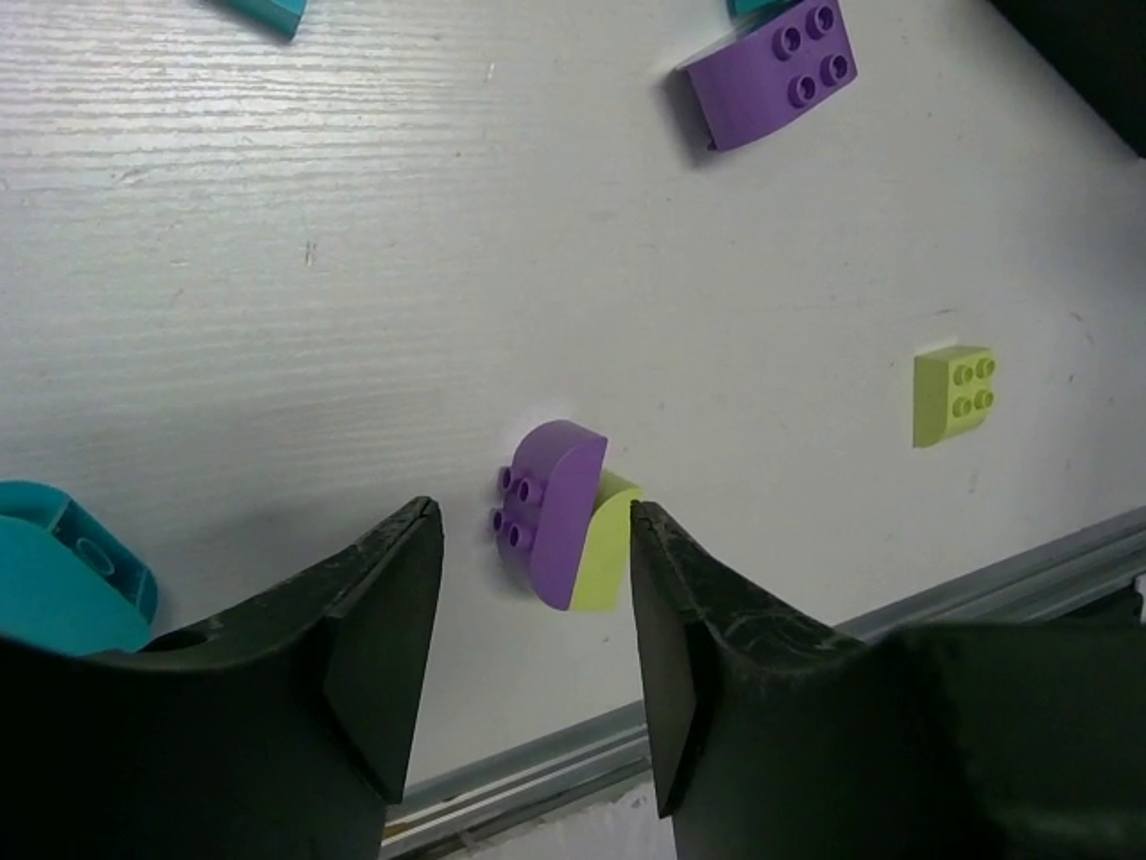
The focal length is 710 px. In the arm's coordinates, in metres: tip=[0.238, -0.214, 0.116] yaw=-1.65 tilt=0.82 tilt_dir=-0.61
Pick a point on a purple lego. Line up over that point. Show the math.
Purple lego: at (765, 79)
Going straight down, the gripper lands at: (398, 431)
Offset right in the image ~ 0.115 m
Offset up in the image ~ 0.115 m
Image right, in the arm's axes = (cos(yaw), sin(yaw)) = (cos(-1.65), sin(-1.65)) = (-0.079, -0.997)
Image up, in the arm's axes = (-sin(yaw), cos(yaw)) = (0.997, -0.079)
Move = offset right * image right + offset up * image up = 0.115 * (-0.079, -0.997) + 0.115 * (0.997, -0.079) = (0.106, -0.124) m
Target = tip + move = (0.238, -0.214) + (0.106, -0.124) = (0.344, -0.338) m
Distance to move = sqrt(0.106**2 + (-0.124)**2) = 0.163 m
Lined up before moving (within 0.02 m)? 0.163 >= 0.02, so no
